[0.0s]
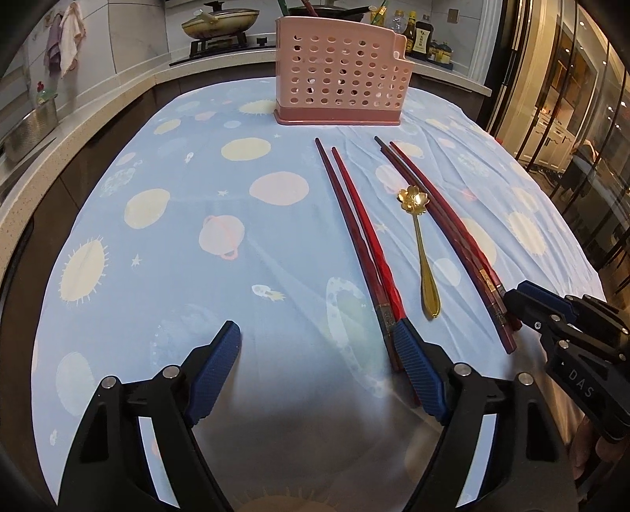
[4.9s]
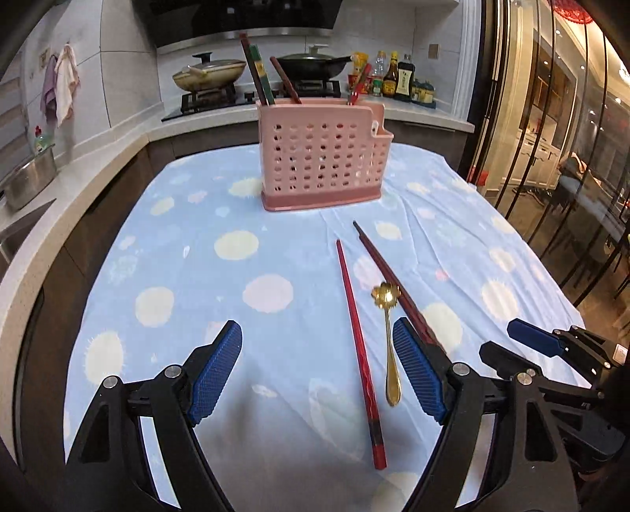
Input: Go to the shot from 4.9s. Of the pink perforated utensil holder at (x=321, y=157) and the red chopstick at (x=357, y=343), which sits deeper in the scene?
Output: pink perforated utensil holder
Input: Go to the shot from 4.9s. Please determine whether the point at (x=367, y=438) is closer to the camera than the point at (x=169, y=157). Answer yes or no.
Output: Yes.
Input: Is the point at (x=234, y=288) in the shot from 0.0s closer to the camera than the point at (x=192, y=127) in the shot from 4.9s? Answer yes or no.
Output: Yes.
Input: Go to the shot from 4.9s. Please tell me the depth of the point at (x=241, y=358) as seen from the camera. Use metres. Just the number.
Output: 0.179
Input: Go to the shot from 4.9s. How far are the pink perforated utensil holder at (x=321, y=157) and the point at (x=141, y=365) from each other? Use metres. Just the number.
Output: 0.308
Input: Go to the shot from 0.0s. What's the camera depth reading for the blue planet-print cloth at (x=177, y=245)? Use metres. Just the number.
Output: 0.154
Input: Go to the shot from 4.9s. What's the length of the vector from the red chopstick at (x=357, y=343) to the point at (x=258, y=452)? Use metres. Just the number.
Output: 0.120
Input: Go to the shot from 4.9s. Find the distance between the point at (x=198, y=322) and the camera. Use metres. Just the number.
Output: 0.199
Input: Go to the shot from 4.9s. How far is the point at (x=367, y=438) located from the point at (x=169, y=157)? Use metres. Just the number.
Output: 0.875
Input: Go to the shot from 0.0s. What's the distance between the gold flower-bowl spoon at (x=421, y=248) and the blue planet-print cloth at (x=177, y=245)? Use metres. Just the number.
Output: 0.177
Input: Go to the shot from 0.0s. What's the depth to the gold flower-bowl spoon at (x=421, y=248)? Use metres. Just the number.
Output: 0.166
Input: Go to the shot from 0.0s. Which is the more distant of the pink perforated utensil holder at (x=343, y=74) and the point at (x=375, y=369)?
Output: pink perforated utensil holder at (x=343, y=74)
